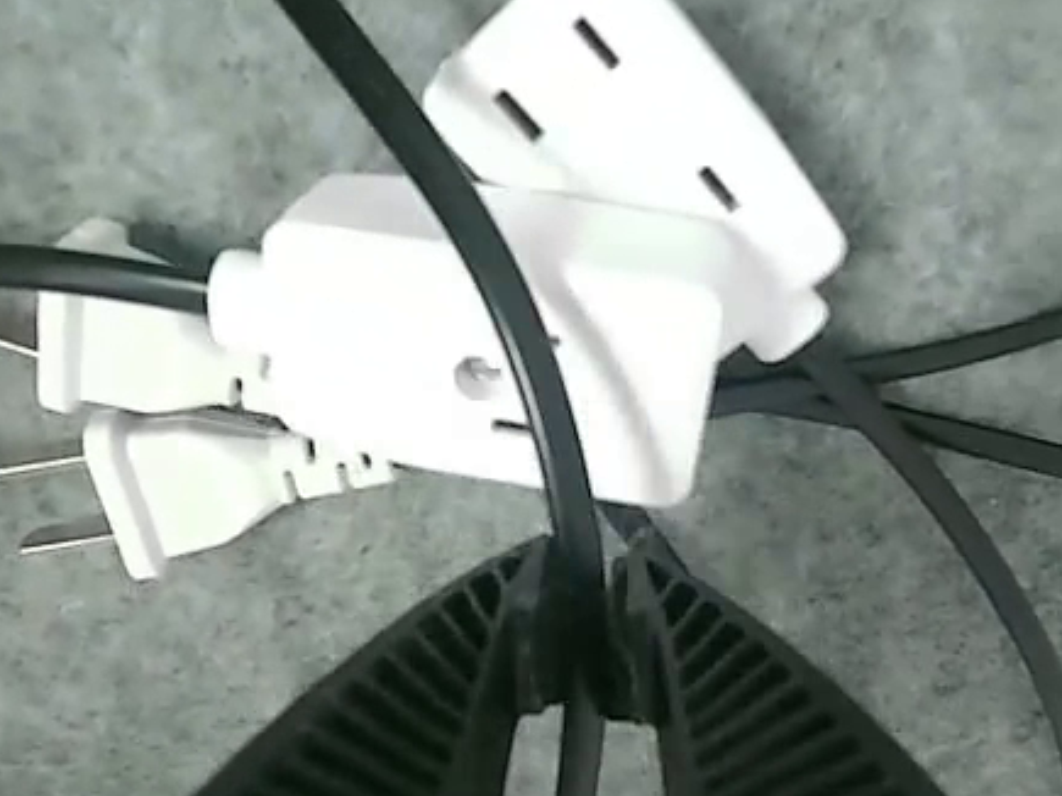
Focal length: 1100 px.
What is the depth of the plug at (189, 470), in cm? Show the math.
Actual span ≈ 2.0 cm
Edge pixels: (167, 418), (221, 546)
Span in pixels = √((221 − 167)² + (546 − 418)²) = 139 px
Distance = focal length × actual span ÷ span in pixels = 1100 × 2.0 ÷ 139 = 15.8 cm
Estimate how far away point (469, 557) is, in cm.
17.5
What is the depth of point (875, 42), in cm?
15.5
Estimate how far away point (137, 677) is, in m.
0.17
